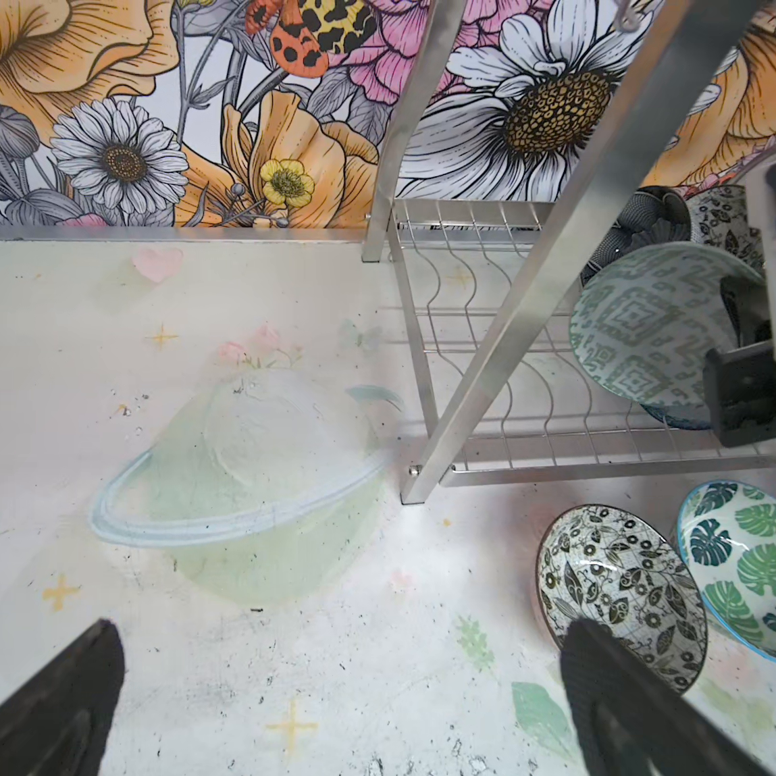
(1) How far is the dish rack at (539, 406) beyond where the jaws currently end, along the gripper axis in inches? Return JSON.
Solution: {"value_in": 12.9}
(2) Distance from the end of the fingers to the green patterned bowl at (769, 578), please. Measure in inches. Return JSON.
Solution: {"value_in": 17.5}
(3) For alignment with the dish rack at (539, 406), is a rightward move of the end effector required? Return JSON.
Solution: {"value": true}
